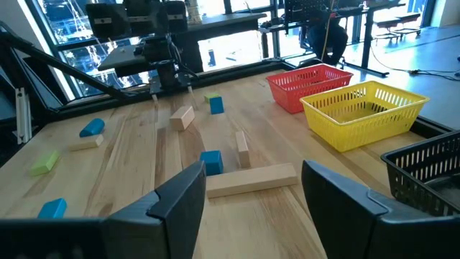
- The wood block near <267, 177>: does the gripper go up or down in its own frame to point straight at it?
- down
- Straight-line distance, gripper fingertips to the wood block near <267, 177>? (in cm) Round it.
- 21 cm
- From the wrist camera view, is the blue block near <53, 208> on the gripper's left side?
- yes
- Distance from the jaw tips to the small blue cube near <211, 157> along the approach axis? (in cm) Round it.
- 21 cm
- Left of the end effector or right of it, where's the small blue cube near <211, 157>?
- left
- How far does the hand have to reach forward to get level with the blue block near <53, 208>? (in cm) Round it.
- 16 cm
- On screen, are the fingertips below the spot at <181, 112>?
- yes
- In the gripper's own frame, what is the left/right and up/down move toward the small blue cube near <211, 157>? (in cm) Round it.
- left: 4 cm, then down: 10 cm
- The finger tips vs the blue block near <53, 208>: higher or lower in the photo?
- higher
